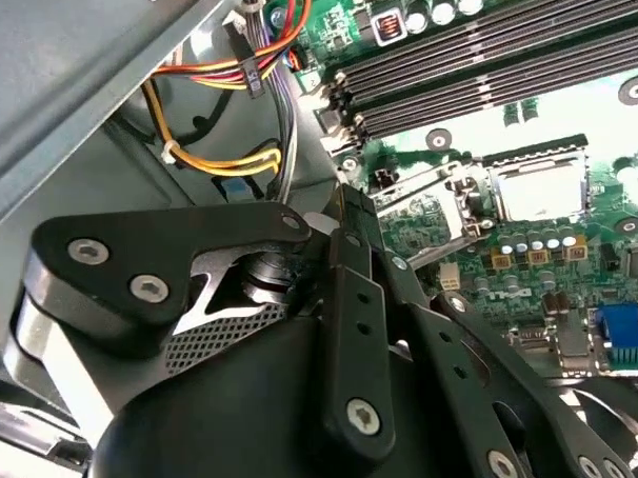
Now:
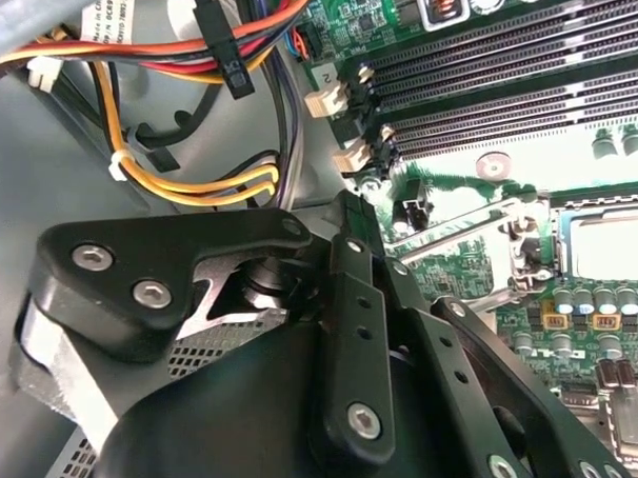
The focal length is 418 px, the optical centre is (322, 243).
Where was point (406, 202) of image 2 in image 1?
[377, 171]
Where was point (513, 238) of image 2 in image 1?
[459, 194]
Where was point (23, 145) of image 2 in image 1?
[79, 148]
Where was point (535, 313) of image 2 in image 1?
[487, 259]
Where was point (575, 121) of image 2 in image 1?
[487, 101]
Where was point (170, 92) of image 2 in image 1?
[189, 102]
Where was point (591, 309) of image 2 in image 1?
[525, 246]
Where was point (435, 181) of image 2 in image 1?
[398, 155]
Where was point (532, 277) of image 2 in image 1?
[478, 226]
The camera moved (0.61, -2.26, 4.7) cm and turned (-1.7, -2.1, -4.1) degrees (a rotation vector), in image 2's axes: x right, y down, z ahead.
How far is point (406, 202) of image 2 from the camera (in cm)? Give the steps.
Same point in image 1: (377, 171)
Lens distortion: small
Without the rotation = (377, 171) rotated by (1.7, 2.1, 4.1) degrees = (399, 162)
Disparity in y = 162 - 202 = -40 px
Pixels from centre = 162 - 243 = -81 px
Depth = (focal length × move down - pixels from centre × move ahead) / disparity = (418 × (-2.26) - (-81) × 4.7) / (-40) = (-944.68 - (-380.7)) / (-40) = -563.98 / (-40) = 14.1 cm
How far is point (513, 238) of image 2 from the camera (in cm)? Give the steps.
Same point in image 1: (459, 194)
Lens distortion: small
Without the rotation = (459, 194) rotated by (1.7, 2.1, 4.1) degrees = (480, 191)
Disparity in y = 191 - 238 = -47 px
Pixels from centre = 191 - 243 = -52 px
Depth = (focal length × move down - pixels from centre × move ahead) / disparity = (418 × (-2.26) - (-52) × 4.7) / (-47) = (-944.68 - (-244.4)) / (-47) = -700.28 / (-47) = 14.9 cm
